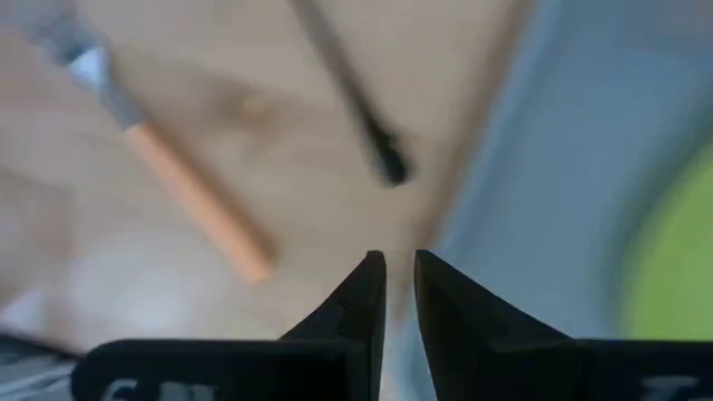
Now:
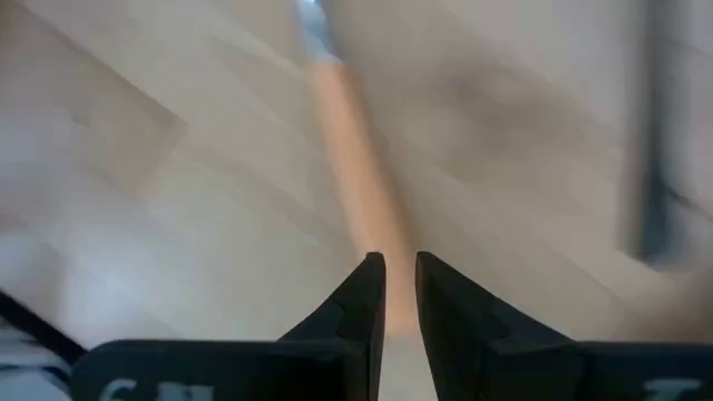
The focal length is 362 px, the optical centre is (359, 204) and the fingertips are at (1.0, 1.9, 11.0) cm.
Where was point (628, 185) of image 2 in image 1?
[360, 139]
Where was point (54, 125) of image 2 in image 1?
out of view
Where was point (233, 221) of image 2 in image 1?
[131, 241]
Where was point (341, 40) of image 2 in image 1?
[138, 98]
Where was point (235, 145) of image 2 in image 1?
[108, 190]
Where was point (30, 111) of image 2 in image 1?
out of view
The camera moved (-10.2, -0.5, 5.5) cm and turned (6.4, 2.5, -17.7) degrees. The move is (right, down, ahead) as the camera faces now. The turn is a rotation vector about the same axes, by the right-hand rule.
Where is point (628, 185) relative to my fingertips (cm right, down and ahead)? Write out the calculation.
Same point in image 1: (360, 139)
Lens distortion: small
Without the rotation = (360, 139) rotated by (-6.4, -2.5, 17.7) degrees = (358, 180)
Shift in x = 358 − 628 = -270 px
Pixels from centre = 358 − 359 = -1 px
Depth = (focal length × move right − pixels from centre × move ahead) / shift = (362 × (-10.2) − (-1) × 5.5) / (-270) = (-3692.4 − (-5.5)) / (-270) = -3686.9 / (-270) = 13.7 cm
Right of the camera ≈ 10.4 cm
Down from the camera ≈ -0.7 cm
From the fingertips = (right, down, depth) − fingertips = (10.4, -0.7, 13.7) − (1.0, 1.9, 11.0) = (9.4, -2.6, 2.7) cm
Between the fingers? no
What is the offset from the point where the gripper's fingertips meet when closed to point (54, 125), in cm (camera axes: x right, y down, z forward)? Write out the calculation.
Same point in image 1: out of view, so can't triangulate
Depth ≈ 16.8 cm
Right of the camera ≈ -14.4 cm
Down from the camera ≈ -3.7 cm
From the fingertips = (right, down, depth) − fingertips = (-14.4, -3.7, 16.8) − (1.0, 1.9, 11.0) = (-15.4, -5.6, 5.8) cm
Between the fingers? no
